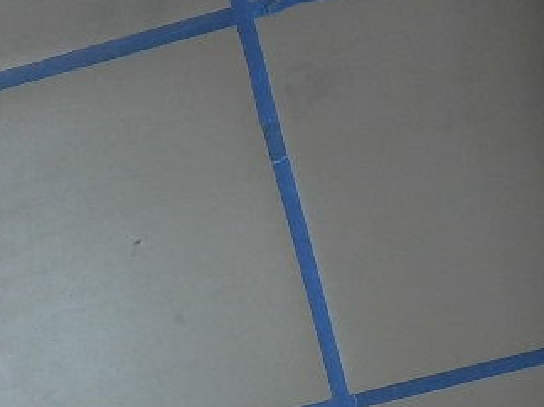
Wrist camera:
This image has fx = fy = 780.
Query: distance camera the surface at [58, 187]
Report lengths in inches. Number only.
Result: 18.0
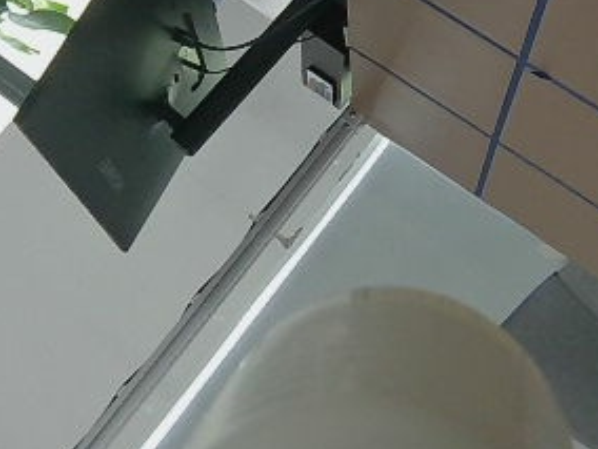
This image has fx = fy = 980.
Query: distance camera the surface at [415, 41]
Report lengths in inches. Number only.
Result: 46.1
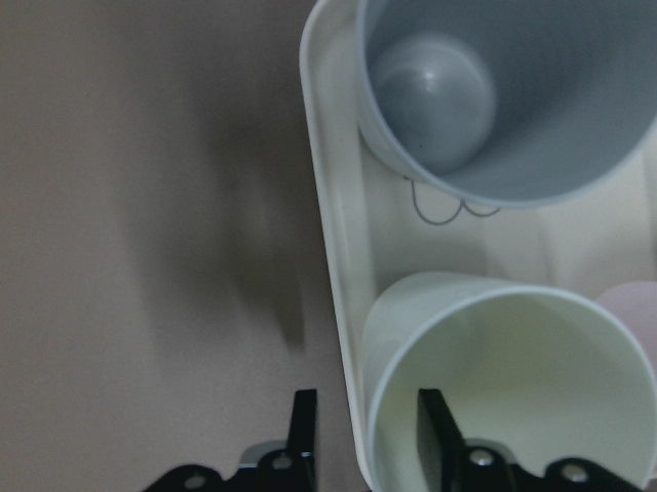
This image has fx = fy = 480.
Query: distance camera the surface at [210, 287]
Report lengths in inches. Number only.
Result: 7.5
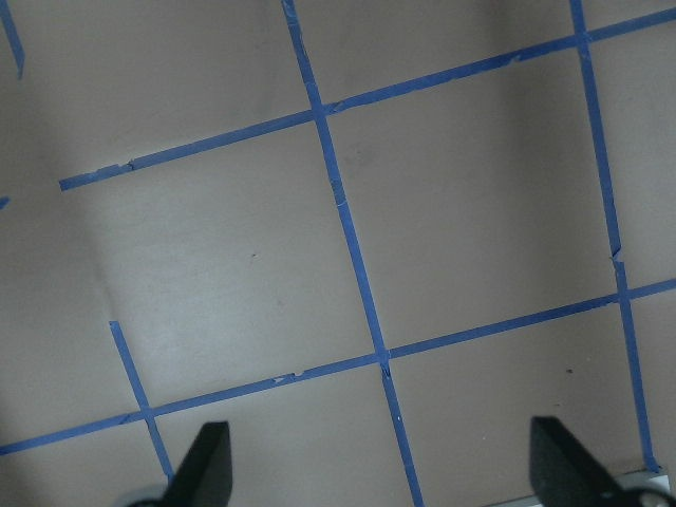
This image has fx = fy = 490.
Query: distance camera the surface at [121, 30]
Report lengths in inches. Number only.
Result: 16.8
